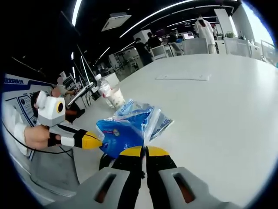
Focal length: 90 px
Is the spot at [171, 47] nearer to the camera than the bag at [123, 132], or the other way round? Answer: The bag at [123, 132] is closer.
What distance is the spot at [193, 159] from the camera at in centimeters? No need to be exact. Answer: 13 cm or so.
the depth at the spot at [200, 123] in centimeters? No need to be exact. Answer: Somewhere near 18 cm.
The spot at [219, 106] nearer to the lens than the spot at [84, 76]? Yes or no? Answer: yes
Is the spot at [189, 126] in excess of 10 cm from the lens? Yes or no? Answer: yes
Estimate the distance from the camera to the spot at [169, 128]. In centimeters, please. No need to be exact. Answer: Somewhere near 21 cm.
